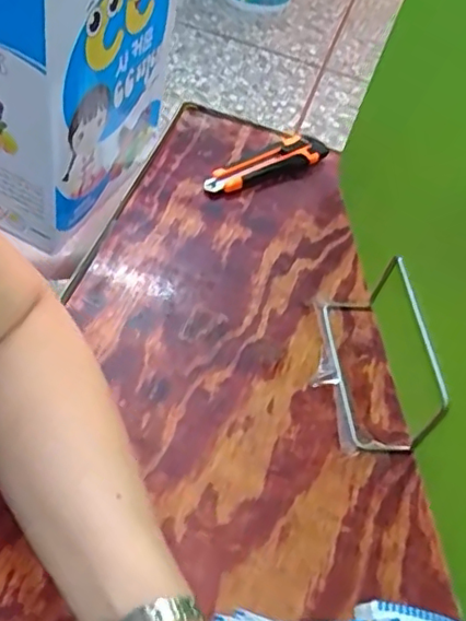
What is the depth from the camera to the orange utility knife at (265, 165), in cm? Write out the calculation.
Opposite edges: (203, 187), (325, 145)
Physical size across the line of sight ≈ 14.7 cm
Apparent size = √((325 - 203)² + (187 - 145)²) = 129 px
Focal length ≈ 630 px
Distance = focal length · physical size / apparent size = 630 · 14.7 / 129 = 71.8 cm
